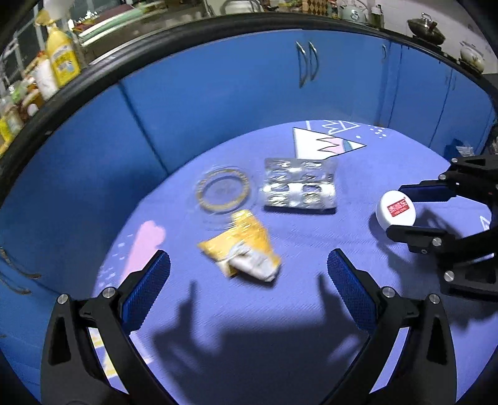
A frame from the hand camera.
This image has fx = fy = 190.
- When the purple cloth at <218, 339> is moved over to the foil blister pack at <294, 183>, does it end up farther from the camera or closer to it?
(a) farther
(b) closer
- a
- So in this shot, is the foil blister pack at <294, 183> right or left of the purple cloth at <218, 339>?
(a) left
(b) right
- b
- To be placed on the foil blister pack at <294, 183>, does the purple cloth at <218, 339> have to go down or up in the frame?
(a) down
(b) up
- b
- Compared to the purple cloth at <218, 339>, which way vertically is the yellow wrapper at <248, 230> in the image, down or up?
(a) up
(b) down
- a
